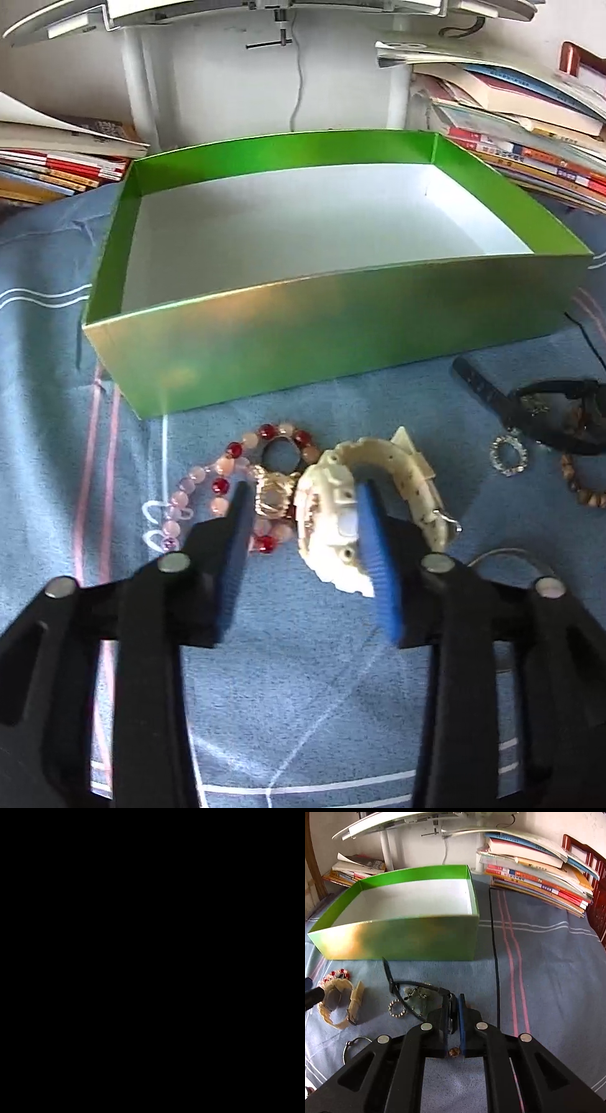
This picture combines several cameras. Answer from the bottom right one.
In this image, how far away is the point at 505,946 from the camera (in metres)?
0.208

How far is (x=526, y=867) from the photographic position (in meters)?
0.235

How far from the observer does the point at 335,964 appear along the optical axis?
193 millimetres

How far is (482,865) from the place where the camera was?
0.404 meters

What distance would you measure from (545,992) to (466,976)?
0.369 ft

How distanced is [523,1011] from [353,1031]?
0.700ft

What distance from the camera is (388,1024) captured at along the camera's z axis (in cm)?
14.2

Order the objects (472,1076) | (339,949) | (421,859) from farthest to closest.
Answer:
(421,859)
(339,949)
(472,1076)

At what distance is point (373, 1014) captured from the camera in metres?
0.148

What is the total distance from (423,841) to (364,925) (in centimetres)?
50.1

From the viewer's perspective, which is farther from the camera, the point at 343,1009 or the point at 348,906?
the point at 348,906

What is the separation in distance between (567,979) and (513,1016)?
0.116 m

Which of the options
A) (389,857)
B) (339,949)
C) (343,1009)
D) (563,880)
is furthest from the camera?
(389,857)

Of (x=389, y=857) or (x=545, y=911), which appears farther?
(x=389, y=857)

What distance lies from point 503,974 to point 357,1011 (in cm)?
20.0

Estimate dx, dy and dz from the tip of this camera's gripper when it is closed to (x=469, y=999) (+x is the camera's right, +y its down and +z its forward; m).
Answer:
(0.017, 0.006, 0.034)

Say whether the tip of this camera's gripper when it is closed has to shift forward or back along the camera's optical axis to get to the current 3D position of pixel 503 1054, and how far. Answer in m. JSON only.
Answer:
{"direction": "back", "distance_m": 0.079}

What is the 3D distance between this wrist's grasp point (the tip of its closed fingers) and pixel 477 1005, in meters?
0.040

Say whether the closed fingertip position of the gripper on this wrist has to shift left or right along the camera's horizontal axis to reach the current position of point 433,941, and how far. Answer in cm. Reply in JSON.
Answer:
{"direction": "left", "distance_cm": 2.6}

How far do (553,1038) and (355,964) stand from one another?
0.303 metres

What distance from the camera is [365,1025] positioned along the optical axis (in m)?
0.138

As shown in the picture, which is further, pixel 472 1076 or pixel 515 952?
pixel 515 952

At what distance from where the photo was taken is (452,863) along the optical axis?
473mm

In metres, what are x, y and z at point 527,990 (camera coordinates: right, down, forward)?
(0.093, 0.036, 0.166)

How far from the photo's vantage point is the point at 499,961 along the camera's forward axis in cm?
19.0

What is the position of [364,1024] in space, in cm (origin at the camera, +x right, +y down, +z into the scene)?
(-11.3, 7.7, 13.9)

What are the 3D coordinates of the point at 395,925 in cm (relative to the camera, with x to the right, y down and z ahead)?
(-6.6, -4.0, 14.2)
